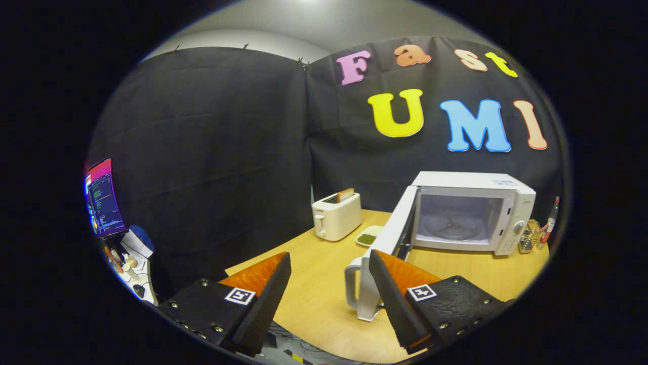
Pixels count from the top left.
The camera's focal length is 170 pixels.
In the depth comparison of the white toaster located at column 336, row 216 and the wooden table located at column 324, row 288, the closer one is the wooden table.
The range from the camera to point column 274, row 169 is 909 mm.
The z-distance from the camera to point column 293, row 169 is 1006 mm.
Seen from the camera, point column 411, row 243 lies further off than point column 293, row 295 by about 98 mm.
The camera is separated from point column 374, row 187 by 924 mm.
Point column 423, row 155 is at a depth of 723 mm.
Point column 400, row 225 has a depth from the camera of 226 mm.
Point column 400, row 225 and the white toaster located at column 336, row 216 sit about 375 mm from each other.
